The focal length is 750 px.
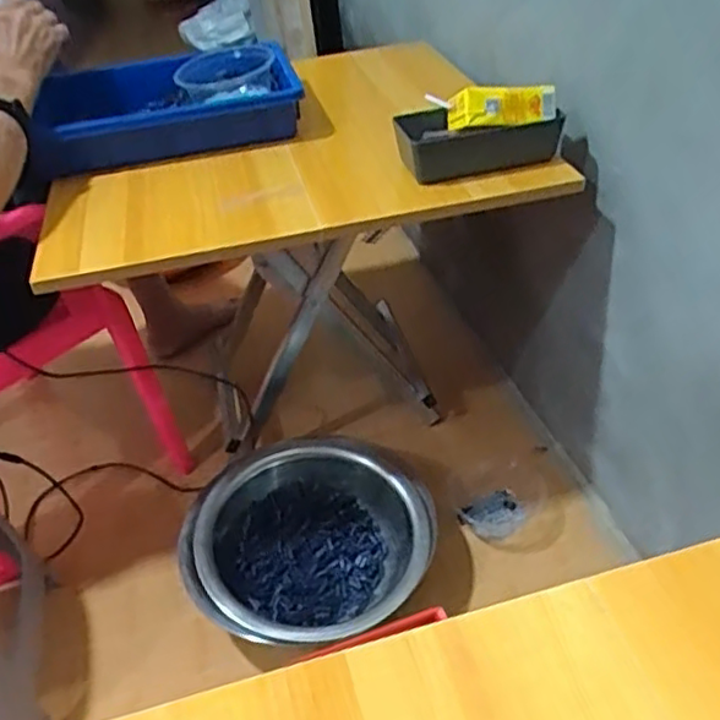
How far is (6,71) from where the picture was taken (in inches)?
35.22

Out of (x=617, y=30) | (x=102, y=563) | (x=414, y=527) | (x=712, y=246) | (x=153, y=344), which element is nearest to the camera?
(x=712, y=246)

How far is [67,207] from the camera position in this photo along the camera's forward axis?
88.0 centimetres

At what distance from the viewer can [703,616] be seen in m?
0.399

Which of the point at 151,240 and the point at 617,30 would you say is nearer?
the point at 617,30

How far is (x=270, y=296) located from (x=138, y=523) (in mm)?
454

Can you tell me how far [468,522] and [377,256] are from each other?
0.798 m

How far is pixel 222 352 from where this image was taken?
4.782 feet

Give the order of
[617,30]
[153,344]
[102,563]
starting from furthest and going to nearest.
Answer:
[153,344]
[102,563]
[617,30]

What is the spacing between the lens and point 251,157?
999mm

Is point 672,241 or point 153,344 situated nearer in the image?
point 672,241

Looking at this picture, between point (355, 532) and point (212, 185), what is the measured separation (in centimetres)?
51.1

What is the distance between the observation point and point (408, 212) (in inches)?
32.02

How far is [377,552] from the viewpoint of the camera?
1029 millimetres

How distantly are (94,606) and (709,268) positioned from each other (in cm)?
89.0

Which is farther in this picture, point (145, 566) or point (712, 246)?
point (145, 566)

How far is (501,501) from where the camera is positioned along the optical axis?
1122mm

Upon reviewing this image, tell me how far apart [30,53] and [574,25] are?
63.3 centimetres

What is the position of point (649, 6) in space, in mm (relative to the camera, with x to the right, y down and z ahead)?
(284, -347, 732)

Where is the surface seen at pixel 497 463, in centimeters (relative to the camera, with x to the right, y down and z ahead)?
(22.0, 16.5, 119.0)

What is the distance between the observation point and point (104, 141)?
3.131ft

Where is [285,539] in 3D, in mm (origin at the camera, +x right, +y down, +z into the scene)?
(-102, 248, 1032)

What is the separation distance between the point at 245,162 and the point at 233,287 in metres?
0.637
